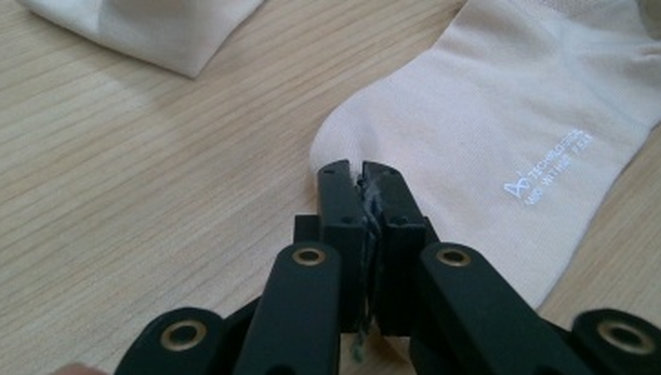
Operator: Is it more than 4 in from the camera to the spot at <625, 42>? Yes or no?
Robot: Yes
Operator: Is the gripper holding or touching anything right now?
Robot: Its closed jaws are at the edge of a pale sock and seem to be touching or pinching it.
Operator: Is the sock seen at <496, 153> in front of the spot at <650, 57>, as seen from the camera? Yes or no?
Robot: Yes
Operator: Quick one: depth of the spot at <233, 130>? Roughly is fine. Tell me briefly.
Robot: Roughly 5 in.
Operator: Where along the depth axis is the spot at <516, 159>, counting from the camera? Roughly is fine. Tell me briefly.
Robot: 5 in, roughly.
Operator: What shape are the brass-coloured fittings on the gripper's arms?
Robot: They are round rings.
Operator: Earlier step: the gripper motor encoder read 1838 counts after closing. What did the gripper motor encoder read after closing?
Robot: It read 1838 counts.
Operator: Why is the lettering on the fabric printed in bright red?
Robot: The lettering isn't red; it's white.
